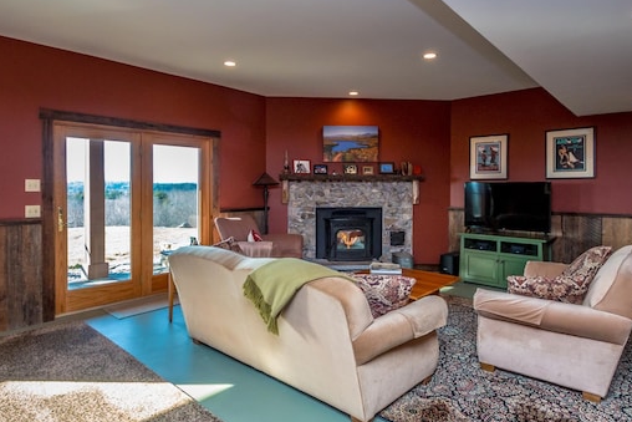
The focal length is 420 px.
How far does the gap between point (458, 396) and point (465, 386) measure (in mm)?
169

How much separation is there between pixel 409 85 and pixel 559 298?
3.73m

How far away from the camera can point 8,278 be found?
13.6ft

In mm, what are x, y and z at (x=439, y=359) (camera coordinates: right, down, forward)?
(981, 1169, 3295)

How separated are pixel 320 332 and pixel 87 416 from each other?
1.50 meters

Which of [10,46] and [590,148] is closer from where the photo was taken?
[10,46]

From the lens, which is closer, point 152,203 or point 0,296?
point 0,296

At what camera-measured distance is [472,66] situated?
15.8 ft

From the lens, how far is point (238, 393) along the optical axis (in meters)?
2.81

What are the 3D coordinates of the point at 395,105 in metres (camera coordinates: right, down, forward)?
(1.26, -1.68, 6.66)

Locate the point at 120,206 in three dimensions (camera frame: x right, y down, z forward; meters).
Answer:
(-2.29, -0.06, 5.05)

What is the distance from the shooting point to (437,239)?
6720mm

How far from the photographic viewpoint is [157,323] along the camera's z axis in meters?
4.29

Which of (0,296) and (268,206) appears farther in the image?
(268,206)

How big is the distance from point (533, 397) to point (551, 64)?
2.55 m

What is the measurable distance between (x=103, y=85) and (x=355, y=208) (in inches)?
148

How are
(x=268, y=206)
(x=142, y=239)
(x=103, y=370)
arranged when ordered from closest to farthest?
(x=103, y=370)
(x=142, y=239)
(x=268, y=206)

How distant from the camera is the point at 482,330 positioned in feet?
9.97

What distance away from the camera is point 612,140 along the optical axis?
519cm

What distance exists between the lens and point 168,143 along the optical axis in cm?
548

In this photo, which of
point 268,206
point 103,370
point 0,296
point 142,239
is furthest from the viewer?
point 268,206

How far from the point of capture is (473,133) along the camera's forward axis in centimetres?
632

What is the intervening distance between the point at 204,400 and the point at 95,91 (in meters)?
3.63
